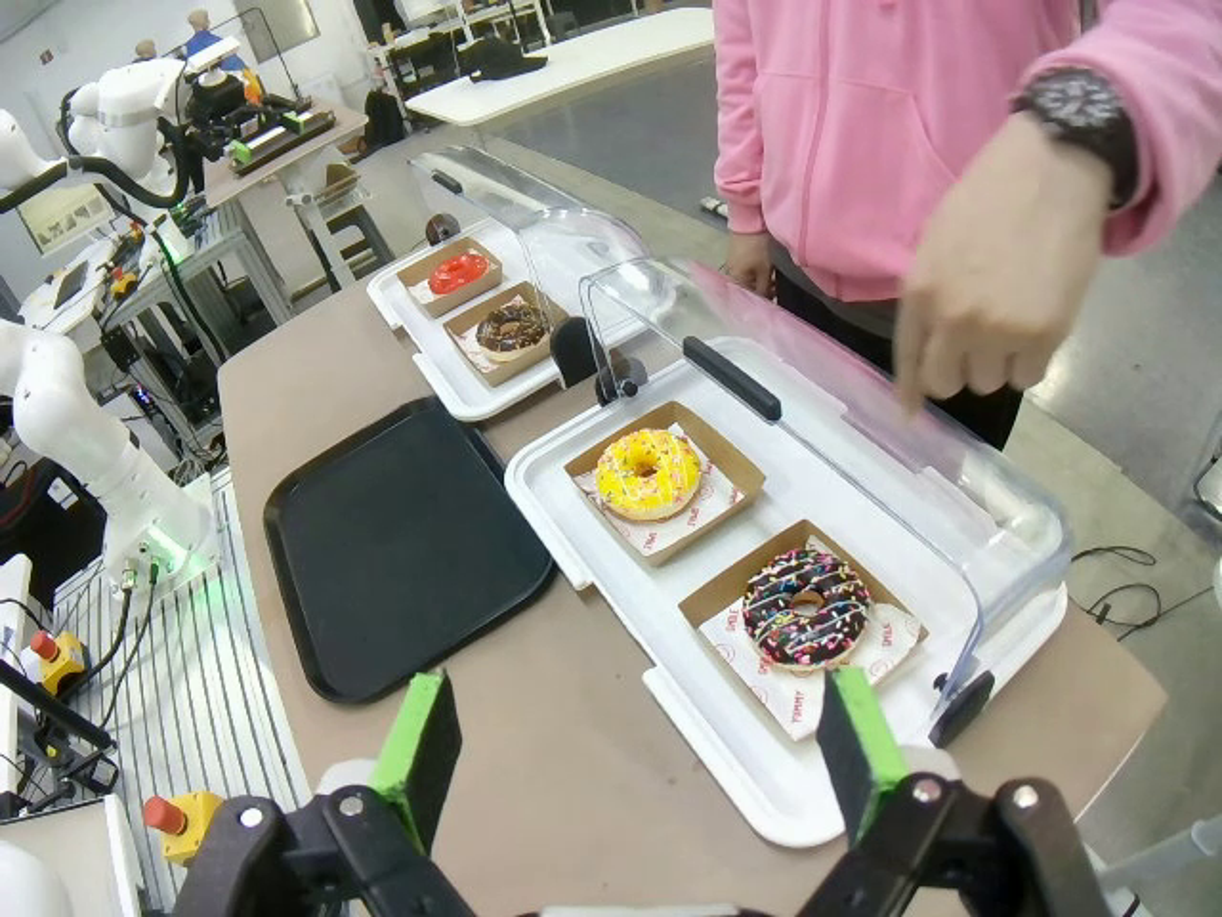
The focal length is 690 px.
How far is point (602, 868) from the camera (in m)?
0.42
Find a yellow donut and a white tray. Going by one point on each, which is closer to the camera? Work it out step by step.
Yellow donut: at (646, 476), depth ≈ 62.0 cm
White tray: at (774, 774), depth ≈ 43.2 cm
Comparison: 43.2 < 62.0
Answer: white tray
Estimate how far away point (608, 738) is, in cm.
48.9
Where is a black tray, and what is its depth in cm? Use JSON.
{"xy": [405, 553], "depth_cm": 65.7}
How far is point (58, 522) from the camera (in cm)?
167.7
